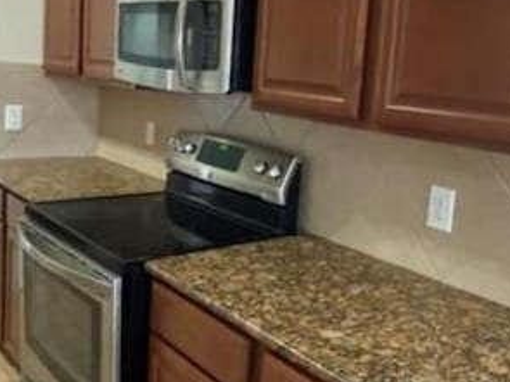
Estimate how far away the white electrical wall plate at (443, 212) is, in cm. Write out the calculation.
Edge pixels: (444, 186), (437, 232)
Actual size ≈ 13.0 cm
Apparent size = √((444 - 437)² + (232 - 186)²) = 47 px
Focal length ≈ 640 px
Depth = focal length · actual size / apparent size = 640 · 13.0 / 47 = 177.0 cm
